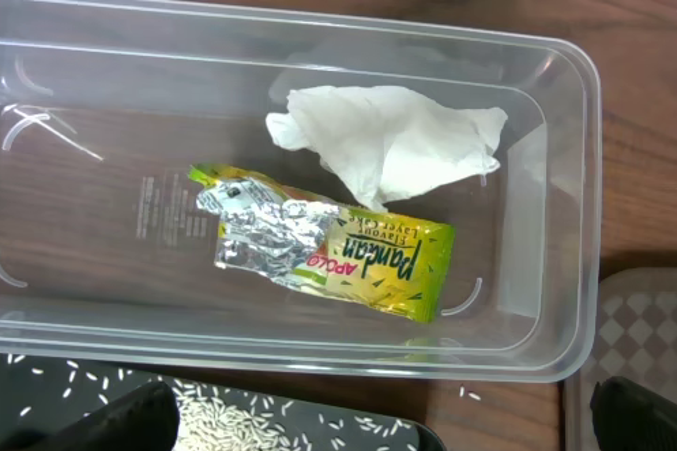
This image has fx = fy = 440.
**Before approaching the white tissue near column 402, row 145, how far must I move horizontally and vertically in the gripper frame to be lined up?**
8 millimetres to the right and 23 millimetres up.

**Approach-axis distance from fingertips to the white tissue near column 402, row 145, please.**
138 millimetres.

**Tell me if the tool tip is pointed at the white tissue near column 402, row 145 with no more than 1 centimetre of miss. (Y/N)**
N.

